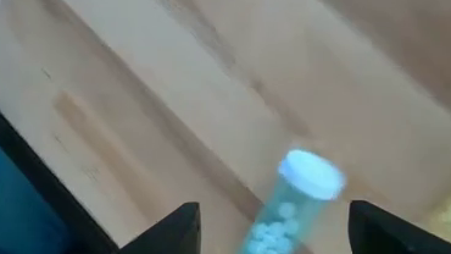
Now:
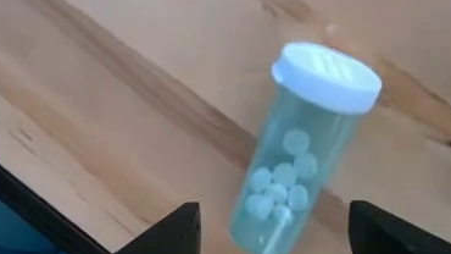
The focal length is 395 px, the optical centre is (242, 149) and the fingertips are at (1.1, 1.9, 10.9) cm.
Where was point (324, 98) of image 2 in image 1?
[308, 188]
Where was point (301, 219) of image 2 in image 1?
out of view
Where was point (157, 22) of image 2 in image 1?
[213, 120]
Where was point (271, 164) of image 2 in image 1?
[268, 221]
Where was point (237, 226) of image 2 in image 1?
out of view
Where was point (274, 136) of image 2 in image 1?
[274, 204]
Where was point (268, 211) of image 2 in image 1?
[262, 253]
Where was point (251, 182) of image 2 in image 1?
[254, 231]
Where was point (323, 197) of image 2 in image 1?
[301, 248]
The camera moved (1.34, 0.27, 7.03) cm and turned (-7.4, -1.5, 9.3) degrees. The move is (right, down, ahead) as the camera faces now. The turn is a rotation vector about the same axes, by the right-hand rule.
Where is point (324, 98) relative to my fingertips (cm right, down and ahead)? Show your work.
Match in image 1: (308, 188)
Lens distortion: small
With the camera's turn undone = (308, 188) rotated by (7.4, 1.5, -9.3) degrees = (320, 125)
Disparity in y = 125 − 98 = 27 px
Pixels from centre = 125 − 149 = -24 px
Depth = (focal length × move down − pixels from centre × move ahead) ÷ disparity = (395 × 0.27 − (-24) × 7.03) ÷ 27 = (106.65 − (-168.72)) ÷ 27 = 275.37 ÷ 27 = 10.2 cm
Right of the camera = (x − centre x) × depth ÷ focal length = (324 − 242) × 10.2 ÷ 395 = 2.1 cm
Down from the camera = (y − centre y) × depth ÷ focal length = (98 − 149) × 10.2 ÷ 395 = -1.3 cm
Offset = (right, down, depth) − fingertips = (2.1, -1.3, 10.2) − (1.1, 1.9, 10.9) = (1.0, -3.2, -0.7) cm
Would closing now pinch that exact spot? no
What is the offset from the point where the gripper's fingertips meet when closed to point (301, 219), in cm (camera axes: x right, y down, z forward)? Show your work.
Match in image 1: out of view, so can't triangulate
Estimated depth ≈ 12.5 cm
Right of the camera = (x − centre x) × depth ÷ focal length = (301 − 242) × 12.5 ÷ 395 = 1.9 cm
Down from the camera = (y − centre y) × depth ÷ focal length = (219 − 149) × 12.5 ÷ 395 = 2.2 cm
Offset = (right, down, depth) − fingertips = (1.9, 2.2, 12.5) − (1.1, 1.9, 10.9) = (0.8, 0.3, 1.6) cm
Would closing now pinch that exact spot? maybe
